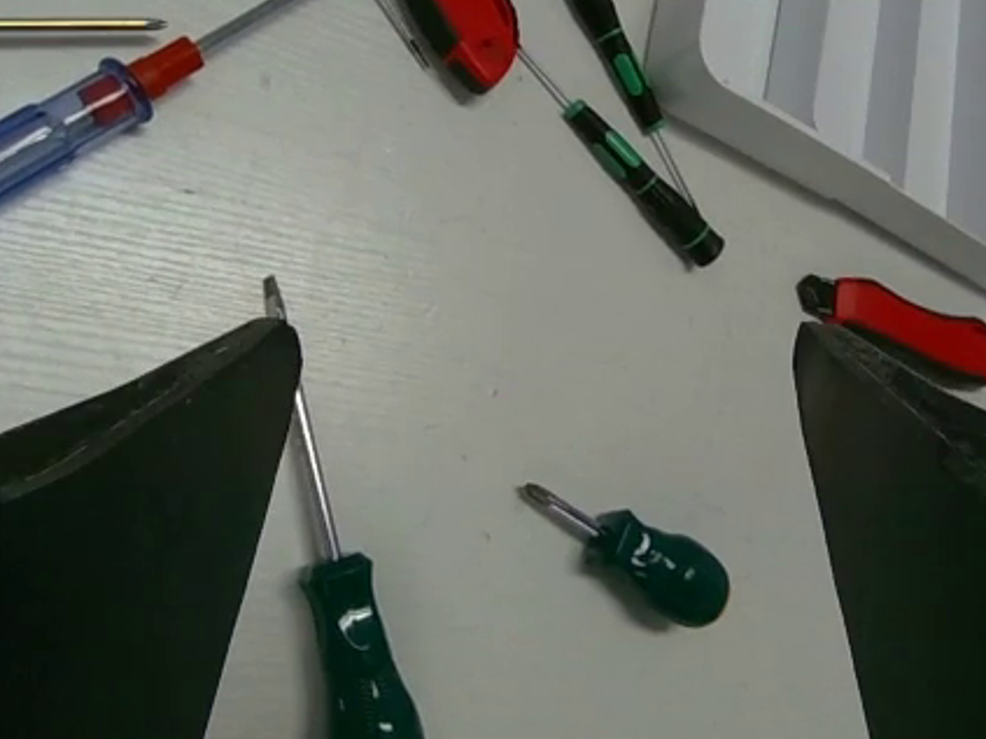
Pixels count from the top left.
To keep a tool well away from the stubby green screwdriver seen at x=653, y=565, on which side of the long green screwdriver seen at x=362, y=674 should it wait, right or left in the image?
Left.
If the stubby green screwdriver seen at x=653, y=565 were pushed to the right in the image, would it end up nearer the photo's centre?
No.
